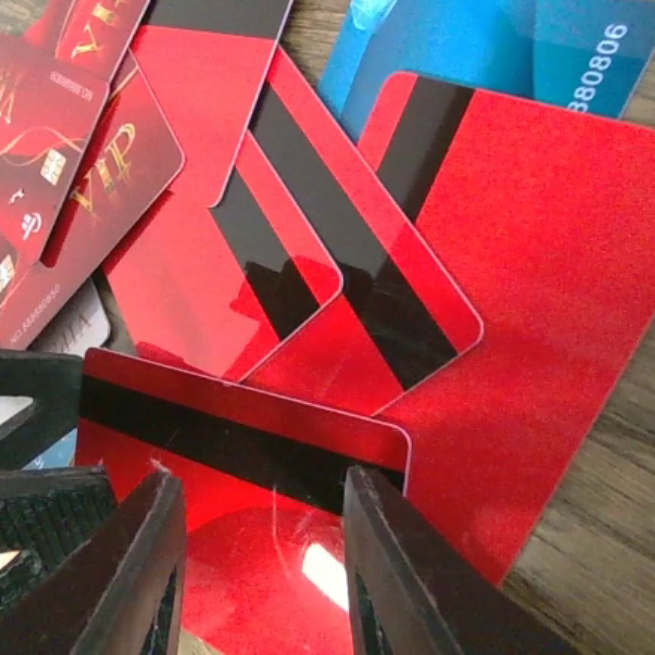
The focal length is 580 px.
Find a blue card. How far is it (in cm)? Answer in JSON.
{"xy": [572, 49], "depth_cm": 8.5}
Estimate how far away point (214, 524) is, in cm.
12.0
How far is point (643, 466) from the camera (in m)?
0.076
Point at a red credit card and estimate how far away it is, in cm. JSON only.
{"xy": [564, 215], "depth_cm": 8.4}
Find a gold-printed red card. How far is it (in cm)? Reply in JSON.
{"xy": [35, 111], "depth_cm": 17.5}
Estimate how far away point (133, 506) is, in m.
0.078
